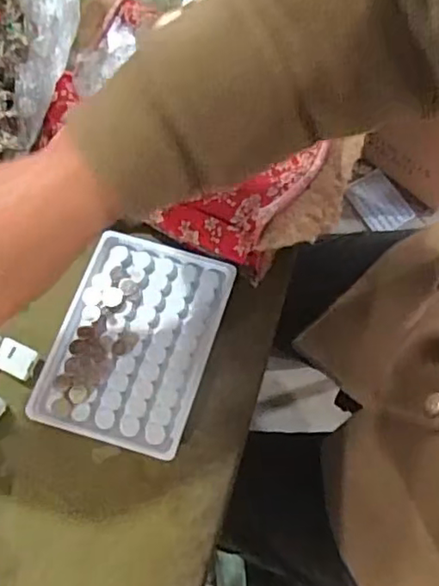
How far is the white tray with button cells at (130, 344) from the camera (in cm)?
38.3
